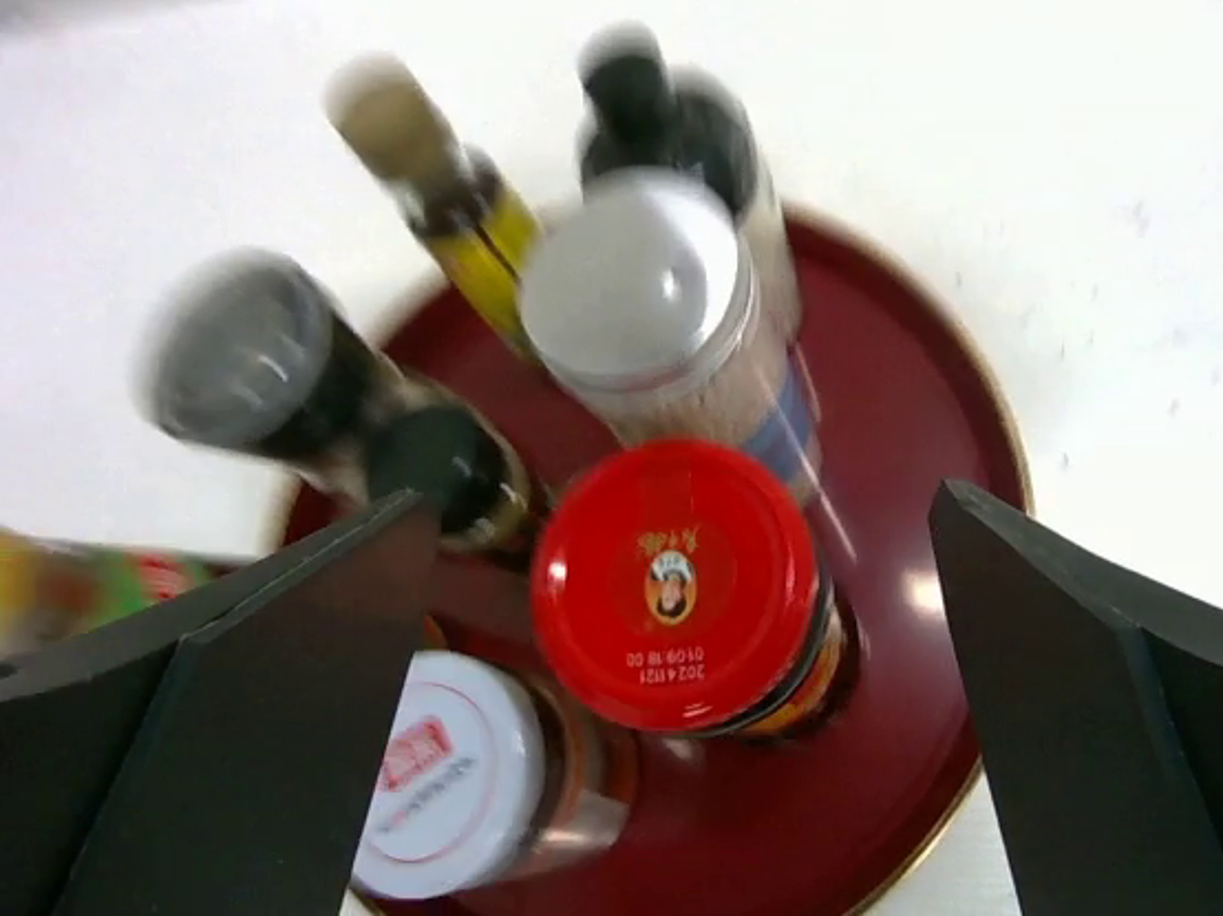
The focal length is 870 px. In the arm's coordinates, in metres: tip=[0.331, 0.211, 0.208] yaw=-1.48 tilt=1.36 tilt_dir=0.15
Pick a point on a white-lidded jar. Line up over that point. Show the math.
White-lidded jar: at (641, 292)
Spot straight below the gripper: (744, 577)
Error right in the image ≈ -0.020 m
Error up in the image ≈ 0.068 m
Image right, in the arm's axes = (cos(yaw), sin(yaw)) = (cos(-1.48), sin(-1.48)) = (0.091, -0.996)
Image up, in the arm's axes = (-sin(yaw), cos(yaw)) = (0.996, 0.091)
Move = error right × image right + error up × image up = -0.020 × (0.091, -0.996) + 0.068 × (0.996, 0.091) = (0.066, 0.026) m
New position = tip + move = (0.331, 0.211) + (0.066, 0.026) = (0.397, 0.237) m
Length of the move = √(0.066² + 0.026²) = 0.071 m
Lined up before the move (within 0.02 m)? 0.071 ≥ 0.02, so no
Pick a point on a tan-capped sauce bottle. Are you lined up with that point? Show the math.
Tan-capped sauce bottle: at (464, 210)
Spot straight below the gripper: (744, 577)
Error right in the image ≈ -0.097 m
Error up in the image ≈ 0.137 m
Image right, in the arm's axes = (cos(yaw), sin(yaw)) = (cos(-1.48), sin(-1.48)) = (0.091, -0.996)
Image up, in the arm's axes = (-sin(yaw), cos(yaw)) = (0.996, 0.091)
Move = error right × image right + error up × image up = -0.097 × (0.091, -0.996) + 0.137 × (0.996, 0.091) = (0.128, 0.109) m
New position = tip + move = (0.331, 0.211) + (0.128, 0.109) = (0.459, 0.320) m
Length of the move = √(0.128² + 0.109²) = 0.168 m
Lined up (within 0.02 m)? 0.168 ≥ 0.02, so no
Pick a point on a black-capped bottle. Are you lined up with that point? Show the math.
Black-capped bottle: at (674, 120)
Spot straight below the gripper: (744, 577)
Error right in the image ≈ -0.019 m
Error up in the image ≈ 0.145 m
Image right, in the arm's axes = (cos(yaw), sin(yaw)) = (cos(-1.48), sin(-1.48)) = (0.091, -0.996)
Image up, in the arm's axes = (-sin(yaw), cos(yaw)) = (0.996, 0.091)
Move = error right × image right + error up × image up = -0.019 × (0.091, -0.996) + 0.145 × (0.996, 0.091) = (0.143, 0.032) m
New position = tip + move = (0.331, 0.211) + (0.143, 0.032) = (0.474, 0.243) m
Length of the move = √(0.143² + 0.032²) = 0.147 m
Lined up (within 0.02 m)? 0.147 ≥ 0.02, so no
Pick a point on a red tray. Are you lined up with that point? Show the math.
Red tray: at (806, 826)
Spot straight below the gripper: (744, 577)
Error right in the image ≈ -0.012 m (measured parallel to the ground, though from here the point appears right of the landing spot)
Error up in the image ≈ -0.047 m
Image right, in the arm's axes = (cos(yaw), sin(yaw)) = (cos(-1.48), sin(-1.48)) = (0.091, -0.996)
Image up, in the arm's axes = (-sin(yaw), cos(yaw)) = (0.996, 0.091)
Move = error right × image right + error up × image up = -0.012 × (0.091, -0.996) + (-0.047) × (0.996, 0.091) = (-0.048, 0.008) m
New position = tip + move = (0.331, 0.211) + (-0.048, 0.008) = (0.283, 0.219) m
Length of the move = √((-0.048)² + 0.008²) = 0.049 m
Lined up (within 0.02 m)? 0.049 ≥ 0.02, so no
